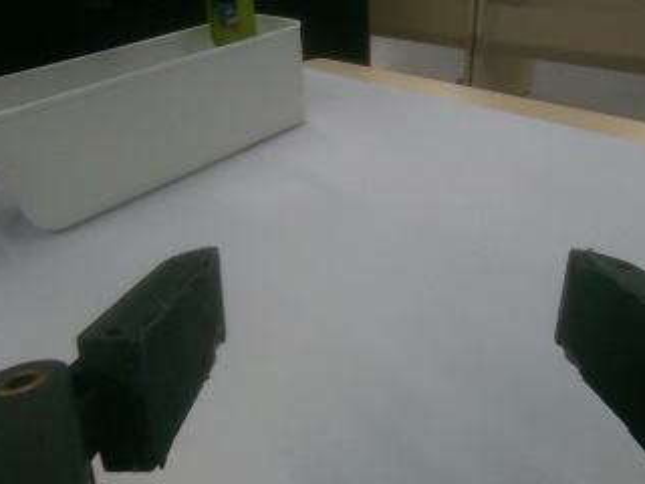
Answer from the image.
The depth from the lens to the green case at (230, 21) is 15.9 inches.
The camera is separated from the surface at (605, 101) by 76.9 inches.
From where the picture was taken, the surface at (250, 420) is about 7.9 inches away.
